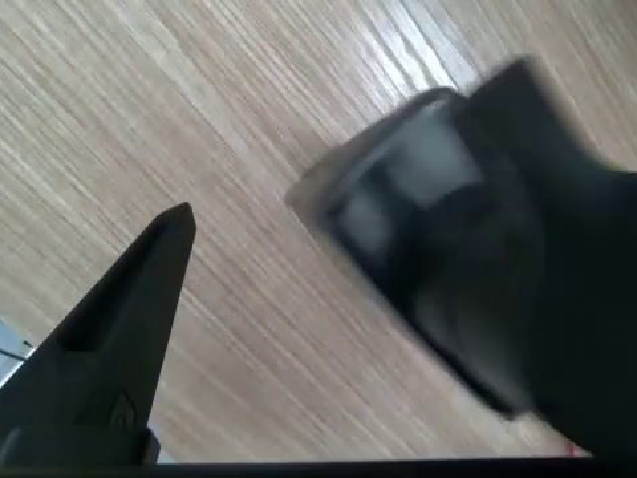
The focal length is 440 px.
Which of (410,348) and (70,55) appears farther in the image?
(410,348)

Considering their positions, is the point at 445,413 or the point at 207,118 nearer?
the point at 207,118

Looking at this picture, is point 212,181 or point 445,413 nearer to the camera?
point 212,181

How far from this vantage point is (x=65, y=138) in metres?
0.164

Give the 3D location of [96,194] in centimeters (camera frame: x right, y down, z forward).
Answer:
(-8.6, -1.7, 17.0)

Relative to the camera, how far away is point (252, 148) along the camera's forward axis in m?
0.168

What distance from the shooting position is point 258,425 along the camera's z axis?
7.90 inches

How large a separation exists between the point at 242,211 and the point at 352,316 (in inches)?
2.55

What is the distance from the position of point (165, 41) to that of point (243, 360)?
13.1 centimetres

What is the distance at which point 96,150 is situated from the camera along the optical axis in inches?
6.53

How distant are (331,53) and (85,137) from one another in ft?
0.320

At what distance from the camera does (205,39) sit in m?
0.157

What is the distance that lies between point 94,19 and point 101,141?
4.3 centimetres

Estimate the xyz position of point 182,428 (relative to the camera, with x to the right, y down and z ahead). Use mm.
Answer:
(-62, 87, 200)

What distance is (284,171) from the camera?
0.171m

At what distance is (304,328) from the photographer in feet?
0.619

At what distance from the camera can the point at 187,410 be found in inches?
7.77

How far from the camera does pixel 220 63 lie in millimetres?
159

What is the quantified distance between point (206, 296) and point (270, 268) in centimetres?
2.9

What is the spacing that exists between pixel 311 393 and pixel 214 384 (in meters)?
0.044

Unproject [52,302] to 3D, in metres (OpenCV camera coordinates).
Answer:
(-0.110, 0.026, 0.181)
